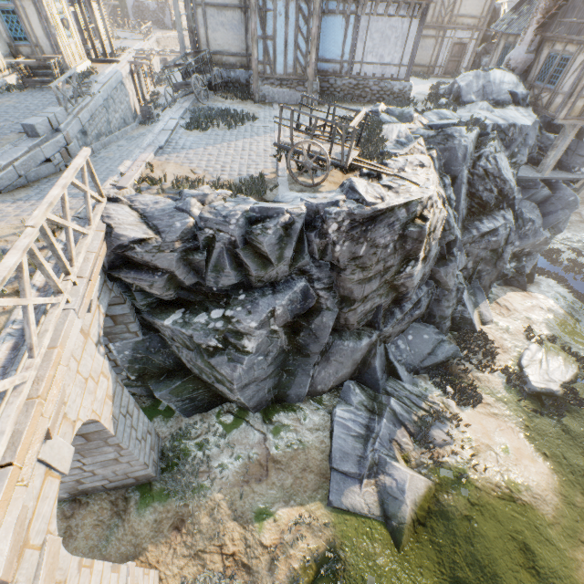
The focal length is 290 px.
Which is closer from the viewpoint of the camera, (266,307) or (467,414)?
(266,307)

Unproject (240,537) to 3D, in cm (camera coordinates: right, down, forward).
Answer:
(-138, 660, 784)

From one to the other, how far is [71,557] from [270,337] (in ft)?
17.6

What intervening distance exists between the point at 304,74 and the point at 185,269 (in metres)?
12.6

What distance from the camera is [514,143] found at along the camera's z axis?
14242 millimetres

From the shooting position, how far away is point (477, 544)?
8258 mm

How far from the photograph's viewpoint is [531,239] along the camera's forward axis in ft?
52.9

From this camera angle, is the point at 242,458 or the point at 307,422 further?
the point at 307,422

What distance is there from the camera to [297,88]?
14.4 metres

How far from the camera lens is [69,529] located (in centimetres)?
738

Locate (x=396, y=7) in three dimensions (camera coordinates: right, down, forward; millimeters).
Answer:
(4816, -13103, 13461)

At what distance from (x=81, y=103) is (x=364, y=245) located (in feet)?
45.2

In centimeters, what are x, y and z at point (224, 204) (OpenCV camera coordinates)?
(-158, -205, 686)

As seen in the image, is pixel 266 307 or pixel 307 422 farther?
pixel 307 422

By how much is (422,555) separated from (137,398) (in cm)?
983

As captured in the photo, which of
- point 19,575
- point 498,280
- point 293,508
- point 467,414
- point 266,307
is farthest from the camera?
point 498,280

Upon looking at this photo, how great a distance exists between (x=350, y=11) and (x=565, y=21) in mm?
10974

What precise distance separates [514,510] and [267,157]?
13572 mm

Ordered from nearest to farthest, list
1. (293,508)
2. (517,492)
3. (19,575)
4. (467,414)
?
(19,575)
(293,508)
(517,492)
(467,414)

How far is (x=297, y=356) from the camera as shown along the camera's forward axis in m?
9.29

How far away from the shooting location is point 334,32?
1412 centimetres

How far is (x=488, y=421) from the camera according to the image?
11320 millimetres

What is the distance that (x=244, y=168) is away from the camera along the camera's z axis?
28.9 feet
